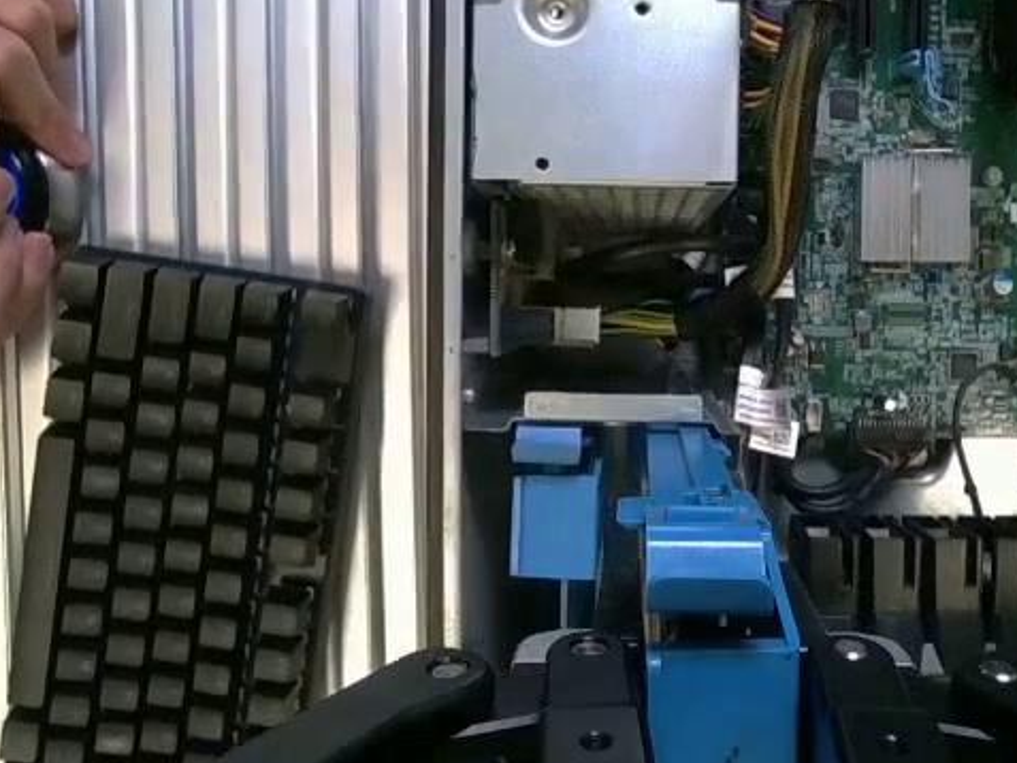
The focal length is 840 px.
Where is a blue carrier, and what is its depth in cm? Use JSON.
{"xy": [713, 651], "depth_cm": 11.6}
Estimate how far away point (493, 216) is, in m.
0.218
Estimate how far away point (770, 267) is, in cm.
27.4
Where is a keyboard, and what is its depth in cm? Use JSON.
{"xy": [158, 533], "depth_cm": 34.4}
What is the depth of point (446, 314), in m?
0.195
